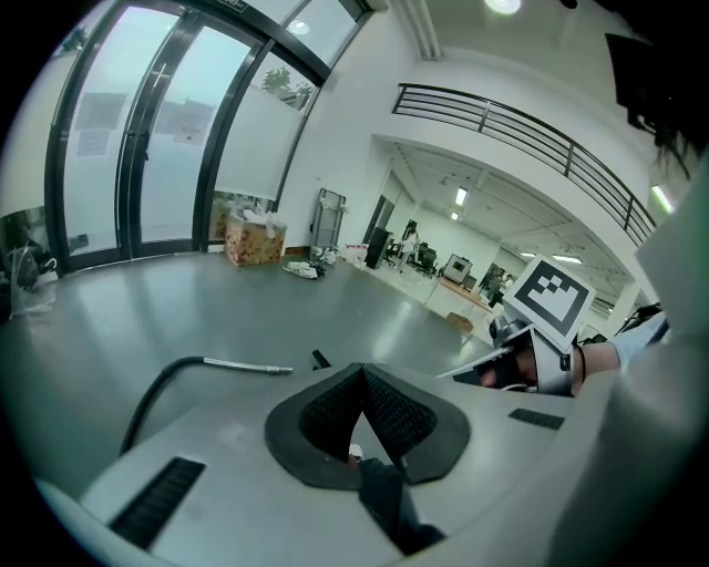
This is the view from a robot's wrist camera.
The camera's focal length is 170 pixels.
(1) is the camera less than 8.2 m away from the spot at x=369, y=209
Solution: Yes.
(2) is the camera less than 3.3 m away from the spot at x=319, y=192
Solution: Yes.
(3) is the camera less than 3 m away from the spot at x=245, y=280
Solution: Yes.
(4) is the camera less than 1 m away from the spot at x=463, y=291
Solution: No.
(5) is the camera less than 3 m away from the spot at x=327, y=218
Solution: Yes.
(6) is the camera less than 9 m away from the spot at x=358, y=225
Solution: Yes.
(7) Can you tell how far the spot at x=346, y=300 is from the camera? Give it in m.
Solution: 1.90 m.
